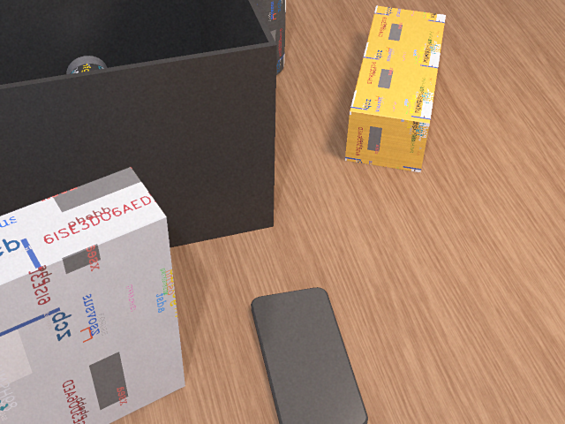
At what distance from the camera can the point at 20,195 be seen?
2.457 ft

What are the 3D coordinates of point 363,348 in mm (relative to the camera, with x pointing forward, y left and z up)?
(774, -72, -121)

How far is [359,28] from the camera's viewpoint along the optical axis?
1115mm

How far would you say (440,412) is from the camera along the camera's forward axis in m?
0.73

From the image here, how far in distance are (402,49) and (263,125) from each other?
0.27 m

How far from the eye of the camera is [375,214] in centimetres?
88.8

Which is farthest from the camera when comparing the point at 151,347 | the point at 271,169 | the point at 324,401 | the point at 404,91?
the point at 404,91

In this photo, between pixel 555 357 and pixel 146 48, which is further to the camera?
pixel 146 48

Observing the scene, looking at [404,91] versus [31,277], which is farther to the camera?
[404,91]

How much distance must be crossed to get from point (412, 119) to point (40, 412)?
0.46 meters

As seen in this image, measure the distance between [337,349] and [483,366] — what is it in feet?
0.42

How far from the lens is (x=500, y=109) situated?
1009mm

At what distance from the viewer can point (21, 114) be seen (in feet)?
2.26

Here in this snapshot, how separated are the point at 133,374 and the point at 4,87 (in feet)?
0.81

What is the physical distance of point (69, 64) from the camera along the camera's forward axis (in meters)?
1.02

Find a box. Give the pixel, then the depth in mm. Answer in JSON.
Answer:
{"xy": [395, 89], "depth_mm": 917}

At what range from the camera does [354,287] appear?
2.695ft

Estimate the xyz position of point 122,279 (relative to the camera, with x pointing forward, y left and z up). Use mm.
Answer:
(608, 112, -47)
